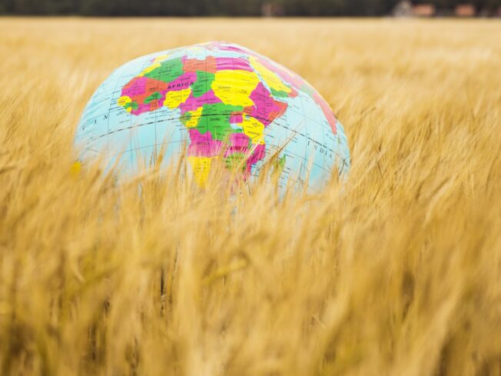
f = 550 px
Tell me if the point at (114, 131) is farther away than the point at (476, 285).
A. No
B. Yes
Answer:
B
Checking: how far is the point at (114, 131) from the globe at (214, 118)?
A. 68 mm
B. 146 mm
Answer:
B
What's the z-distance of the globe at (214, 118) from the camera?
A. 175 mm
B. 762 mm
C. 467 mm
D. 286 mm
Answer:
B
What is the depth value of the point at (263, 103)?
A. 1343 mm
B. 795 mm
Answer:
B
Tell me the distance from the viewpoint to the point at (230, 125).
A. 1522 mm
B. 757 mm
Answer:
B
